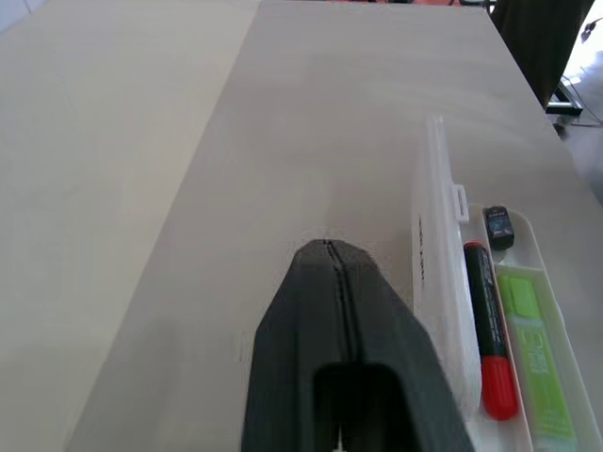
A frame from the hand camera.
The camera sees the surface at column 524, row 424 at a depth of 20.4 centimeters.
The camera sees the surface at column 130, row 328 at a depth of 24.8 centimeters.
The camera sees the surface at column 331, row 245 at a depth of 9.0 centimeters.
The camera sees the surface at column 516, row 358 at a depth of 22.4 centimeters.
The camera sees the surface at column 120, row 338 at a depth of 24.4 centimeters.
The camera sees the surface at column 539, row 397 at a depth of 20.8 centimeters.
The surface at column 572, row 360 has a depth from the camera of 22.6 centimeters.
